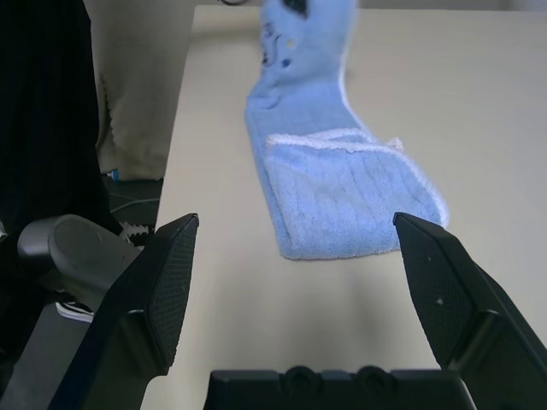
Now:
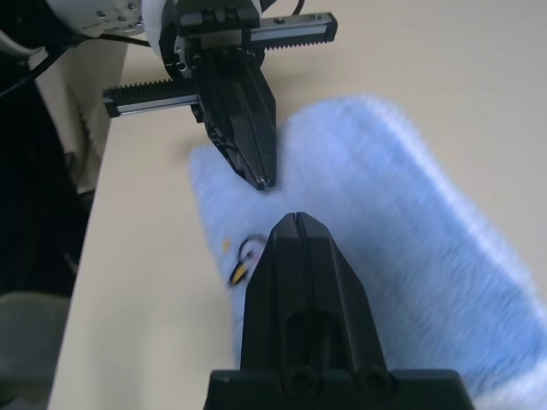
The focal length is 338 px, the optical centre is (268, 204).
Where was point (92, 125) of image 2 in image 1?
[115, 113]
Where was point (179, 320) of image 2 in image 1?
[226, 214]
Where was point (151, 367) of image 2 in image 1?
[208, 235]
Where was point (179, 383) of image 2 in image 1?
[226, 245]
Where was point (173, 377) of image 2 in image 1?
[222, 242]
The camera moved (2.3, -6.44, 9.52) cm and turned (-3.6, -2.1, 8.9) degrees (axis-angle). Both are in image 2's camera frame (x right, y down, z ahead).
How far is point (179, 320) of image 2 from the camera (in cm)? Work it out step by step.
Match in image 1: (226, 214)
Lens distortion: small
Without the rotation = (226, 214) rotated by (3.6, 2.1, -8.9) degrees = (239, 198)
Parallax in y = 198 − 320 = -122 px
Pixels from centre = 198 − 204 = -6 px
Depth = (focal length × move down − pixels from centre × move ahead) / parallax = (338 × (-6.44) − (-6) × 9.52) / (-122) = (-2176.72 − (-57.12)) / (-122) = -2119.6 / (-122) = 17.4 cm
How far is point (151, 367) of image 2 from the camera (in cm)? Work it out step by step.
Match in image 1: (208, 235)
Lens distortion: small
Without the rotation = (208, 235) rotated by (3.6, 2.1, -8.9) degrees = (225, 222)
Parallax in y = 222 − 367 = -145 px
Pixels from centre = 222 − 204 = 18 px
Depth = (focal length × move down − pixels from centre × move ahead) / parallax = (338 × (-6.44) − 18 × 9.52) / (-145) = (-2176.72 − 171.36) / (-145) = -2348.08 / (-145) = 16.2 cm
